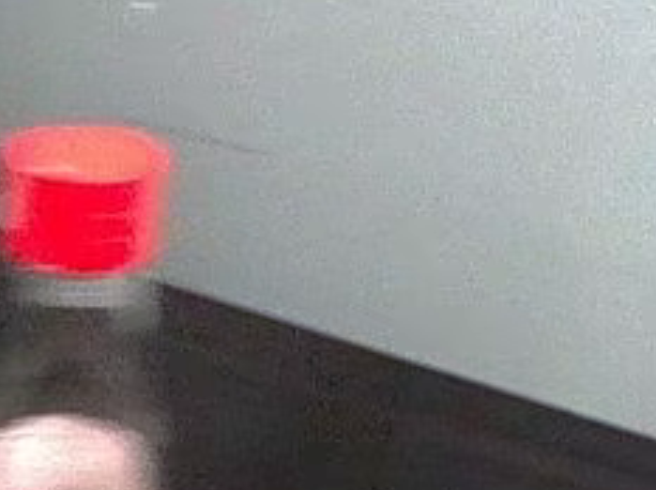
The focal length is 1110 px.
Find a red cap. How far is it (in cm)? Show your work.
Position in the image: (85, 184)
Opposite edges: (7, 201), (161, 201)
Span in pixels = 161 - 7 = 154 px
Real span ≈ 3.2 cm
Depth = focal length · real span / span in pixels = 1110 · 3.2 / 154 = 23.1 cm
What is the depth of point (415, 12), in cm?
73.5
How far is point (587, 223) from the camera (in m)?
0.753
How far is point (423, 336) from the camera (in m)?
0.835
